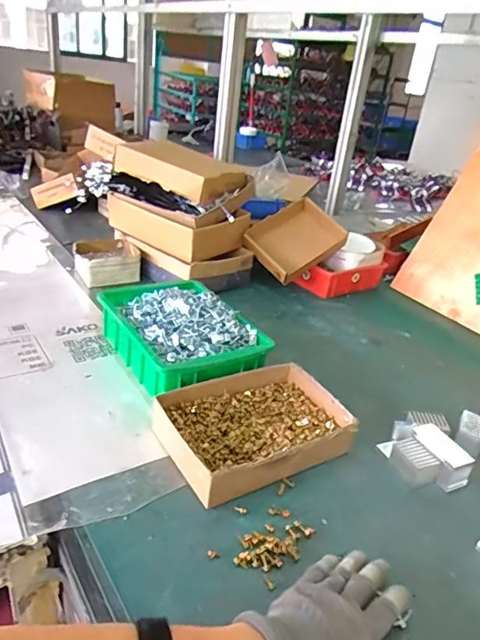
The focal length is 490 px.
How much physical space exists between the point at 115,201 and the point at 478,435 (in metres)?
0.816

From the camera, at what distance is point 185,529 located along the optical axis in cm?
47.6

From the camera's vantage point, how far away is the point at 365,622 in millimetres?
381

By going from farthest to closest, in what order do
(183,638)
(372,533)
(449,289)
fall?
(449,289), (372,533), (183,638)

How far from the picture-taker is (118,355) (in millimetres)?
736

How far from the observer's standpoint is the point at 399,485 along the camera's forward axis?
1.869 feet

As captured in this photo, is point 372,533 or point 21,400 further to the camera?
point 21,400

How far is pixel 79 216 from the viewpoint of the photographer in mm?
1333

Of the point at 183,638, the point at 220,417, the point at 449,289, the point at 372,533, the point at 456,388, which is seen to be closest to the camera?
the point at 183,638

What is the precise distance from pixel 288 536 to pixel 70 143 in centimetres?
188.6

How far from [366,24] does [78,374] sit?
1.384 m

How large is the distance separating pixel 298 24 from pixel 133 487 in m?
1.809

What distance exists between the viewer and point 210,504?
0.495 m

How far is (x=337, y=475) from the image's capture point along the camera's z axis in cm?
57.4

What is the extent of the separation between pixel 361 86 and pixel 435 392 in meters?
1.190

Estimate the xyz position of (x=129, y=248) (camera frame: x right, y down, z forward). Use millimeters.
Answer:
(-228, -148, 1011)

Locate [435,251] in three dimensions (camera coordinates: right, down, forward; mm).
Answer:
(439, -153, 1100)

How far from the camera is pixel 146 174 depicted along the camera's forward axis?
0.984m

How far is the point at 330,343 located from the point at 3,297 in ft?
2.003

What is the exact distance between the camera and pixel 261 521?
0.493 metres

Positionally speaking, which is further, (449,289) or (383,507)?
(449,289)

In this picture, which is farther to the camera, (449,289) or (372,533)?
(449,289)

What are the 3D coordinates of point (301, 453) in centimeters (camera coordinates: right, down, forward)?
(6.7, 14.6, 53.4)
